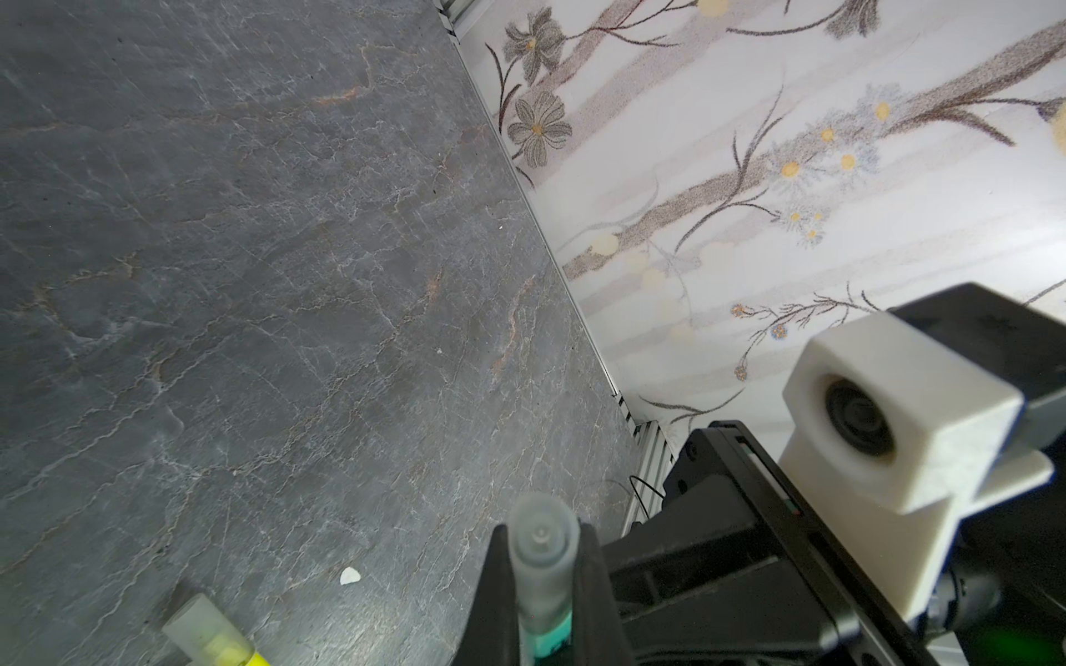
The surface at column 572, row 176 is 47 mm above the tabletop.
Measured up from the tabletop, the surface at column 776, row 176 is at 297 mm.
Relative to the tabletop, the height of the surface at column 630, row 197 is 117 mm.
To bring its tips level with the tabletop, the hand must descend 187 mm.
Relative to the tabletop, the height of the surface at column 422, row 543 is 0 mm.
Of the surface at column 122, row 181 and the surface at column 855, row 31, the surface at column 855, row 31 is higher.
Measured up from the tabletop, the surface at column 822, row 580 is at 237 mm.
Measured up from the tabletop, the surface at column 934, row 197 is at 434 mm.
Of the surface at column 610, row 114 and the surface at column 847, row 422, the surface at column 847, row 422 is higher.
